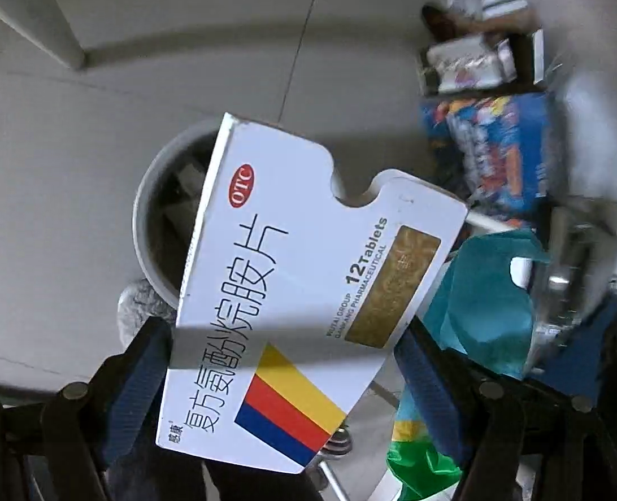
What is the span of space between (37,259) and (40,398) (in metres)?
0.316

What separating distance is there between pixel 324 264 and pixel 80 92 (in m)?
0.591

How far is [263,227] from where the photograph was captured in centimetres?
9.1

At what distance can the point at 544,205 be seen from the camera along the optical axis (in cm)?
50.8

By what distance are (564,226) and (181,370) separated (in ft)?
1.814

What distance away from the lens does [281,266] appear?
96mm

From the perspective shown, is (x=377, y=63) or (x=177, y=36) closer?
(x=177, y=36)

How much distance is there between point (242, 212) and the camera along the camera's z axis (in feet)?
0.292

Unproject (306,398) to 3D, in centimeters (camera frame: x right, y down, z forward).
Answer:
(0.0, 5.3, 11.6)

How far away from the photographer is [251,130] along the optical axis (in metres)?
0.082

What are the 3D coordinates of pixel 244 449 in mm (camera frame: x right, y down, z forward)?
(-25, 83, 125)

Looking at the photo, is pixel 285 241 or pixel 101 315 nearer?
pixel 285 241

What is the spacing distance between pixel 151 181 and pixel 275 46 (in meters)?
0.404

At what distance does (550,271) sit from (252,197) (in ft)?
1.669

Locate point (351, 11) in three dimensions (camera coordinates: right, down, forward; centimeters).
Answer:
(10.2, -50.5, 61.0)

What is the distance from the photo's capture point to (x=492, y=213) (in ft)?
2.079

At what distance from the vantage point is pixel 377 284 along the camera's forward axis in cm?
10.1

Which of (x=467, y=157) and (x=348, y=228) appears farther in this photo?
(x=467, y=157)

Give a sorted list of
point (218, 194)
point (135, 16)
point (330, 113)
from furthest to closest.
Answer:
point (330, 113)
point (135, 16)
point (218, 194)

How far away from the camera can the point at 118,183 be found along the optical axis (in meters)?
0.523

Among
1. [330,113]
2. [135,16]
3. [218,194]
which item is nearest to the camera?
[218,194]

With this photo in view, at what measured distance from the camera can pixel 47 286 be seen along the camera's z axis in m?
0.504

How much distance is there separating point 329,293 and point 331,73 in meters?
0.643
